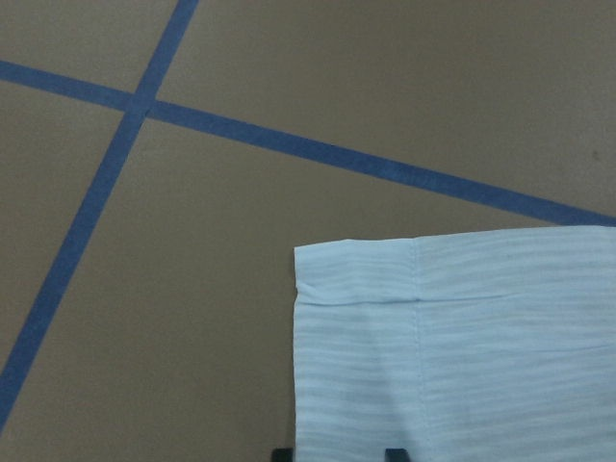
Question: Roughly how far is the spot at pixel x=482, y=363 from the spot at pixel x=361, y=368 in the actual scene, in meters?
Answer: 0.046

Question: How far away does the spot at pixel x=482, y=363 sit from the point where this was shot, in meters?
Answer: 0.170

Question: Under 0.07 meters from the camera, the spot at pixel x=346, y=288? Reply YES or NO.
Answer: NO.

Question: Tell me how far into the scene the spot at pixel x=253, y=442 sits, measured from the camera. Give it in meters.
Answer: 0.163

